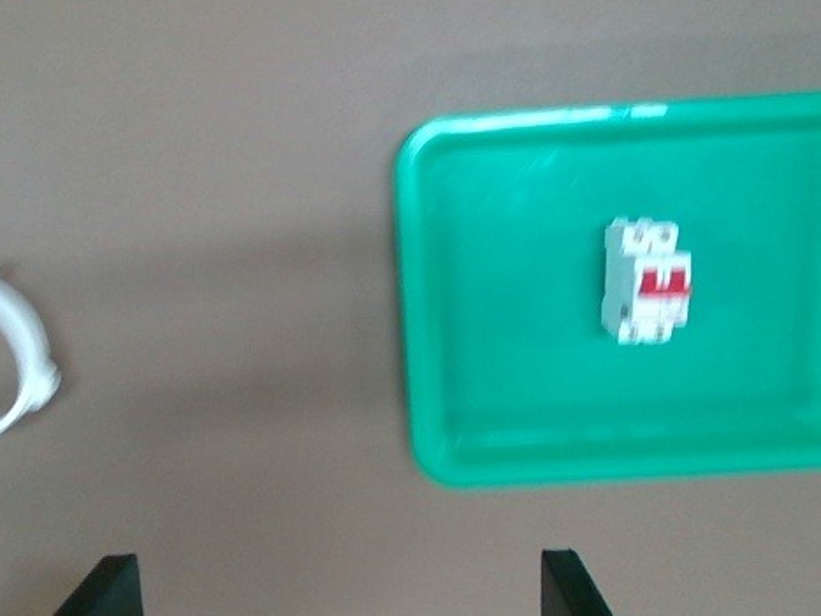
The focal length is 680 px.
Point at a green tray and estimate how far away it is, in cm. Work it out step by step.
Position in the image: (486, 419)
Endpoints: (643, 104), (666, 476)
Size in the image = sqrt((666 - 643)^2 + (476 - 104)^2) = 373 px
Actual size ≈ 26.5 cm
Depth = focal length * actual size / size in the image = 680 * 26.5 / 373 = 48.3 cm
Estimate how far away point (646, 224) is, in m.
0.448
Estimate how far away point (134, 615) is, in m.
0.145
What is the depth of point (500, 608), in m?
0.554
